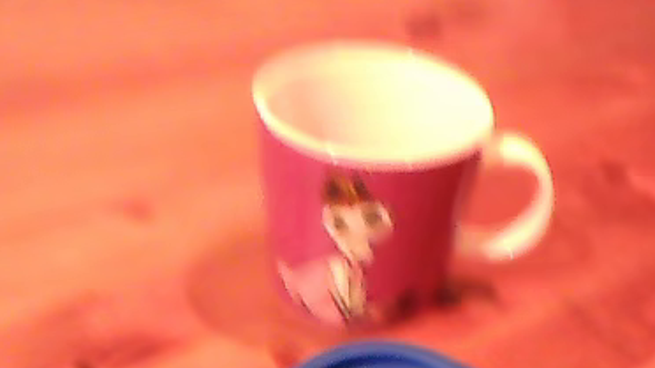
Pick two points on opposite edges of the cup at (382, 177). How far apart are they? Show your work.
Real span ≈ 10.0 cm
Opposite edges: (265, 191), (545, 160)
Span in pixels = √((545 - 265)² + (191 - 160)²) = 282 px
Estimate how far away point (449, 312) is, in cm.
31.2
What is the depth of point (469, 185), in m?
0.276
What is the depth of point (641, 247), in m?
0.357
